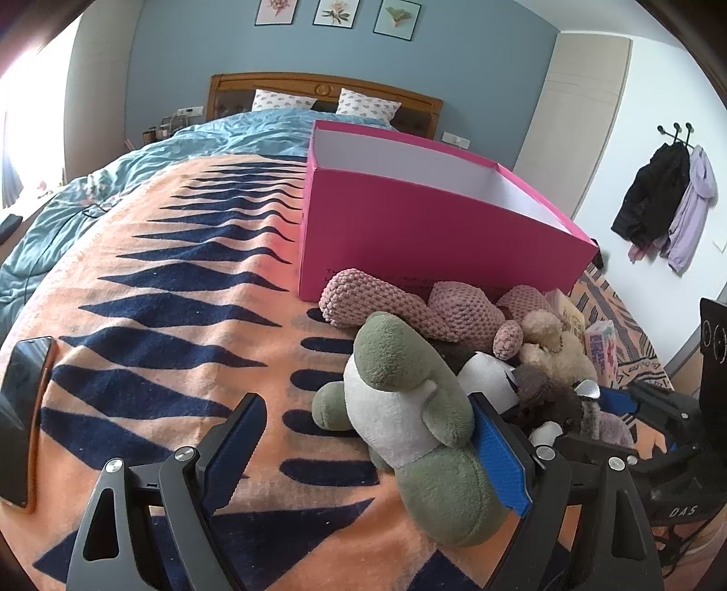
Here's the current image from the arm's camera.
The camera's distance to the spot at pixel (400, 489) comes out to 11.1 cm.
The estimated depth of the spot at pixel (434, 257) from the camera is 19.4 cm.
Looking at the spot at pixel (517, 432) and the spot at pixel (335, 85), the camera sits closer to the spot at pixel (517, 432).
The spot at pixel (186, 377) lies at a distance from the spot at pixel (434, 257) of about 18.3 cm.
